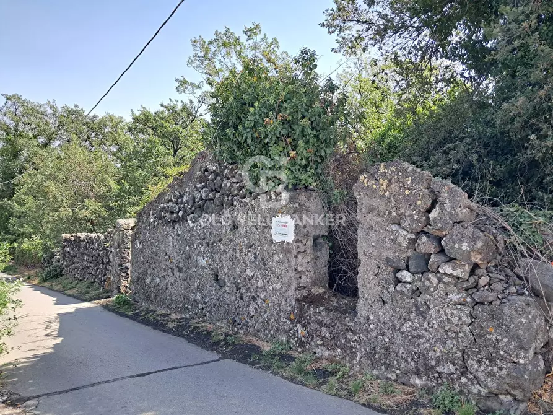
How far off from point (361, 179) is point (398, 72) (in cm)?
469

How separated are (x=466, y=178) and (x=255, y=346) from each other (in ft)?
13.2

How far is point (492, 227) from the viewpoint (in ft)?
14.0

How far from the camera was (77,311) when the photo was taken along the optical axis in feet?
35.3

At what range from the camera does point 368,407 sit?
426 cm

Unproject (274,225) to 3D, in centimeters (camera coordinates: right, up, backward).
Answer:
(-4, -27, -640)

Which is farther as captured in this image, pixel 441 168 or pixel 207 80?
pixel 207 80

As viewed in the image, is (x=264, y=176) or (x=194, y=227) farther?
(x=194, y=227)

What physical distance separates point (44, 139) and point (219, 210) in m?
31.7

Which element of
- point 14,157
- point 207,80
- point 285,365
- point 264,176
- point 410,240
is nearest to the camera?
point 410,240

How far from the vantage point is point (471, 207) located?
4.29 metres

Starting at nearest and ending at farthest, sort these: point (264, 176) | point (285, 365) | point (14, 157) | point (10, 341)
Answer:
point (285, 365) → point (264, 176) → point (10, 341) → point (14, 157)

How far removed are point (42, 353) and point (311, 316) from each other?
4.80m

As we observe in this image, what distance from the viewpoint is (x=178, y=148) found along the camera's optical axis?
894 inches

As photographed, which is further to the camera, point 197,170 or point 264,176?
point 197,170

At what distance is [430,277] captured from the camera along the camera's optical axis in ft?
14.3

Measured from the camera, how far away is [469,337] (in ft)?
13.3

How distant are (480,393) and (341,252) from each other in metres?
2.83

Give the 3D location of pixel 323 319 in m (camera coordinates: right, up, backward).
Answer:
(0.63, -1.49, -5.47)

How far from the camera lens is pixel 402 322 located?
460 cm

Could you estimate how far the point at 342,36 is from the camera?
29.5 feet

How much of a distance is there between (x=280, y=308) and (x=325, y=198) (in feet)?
5.95

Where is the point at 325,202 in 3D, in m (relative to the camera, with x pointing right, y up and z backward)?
(0.76, 0.08, -6.36)
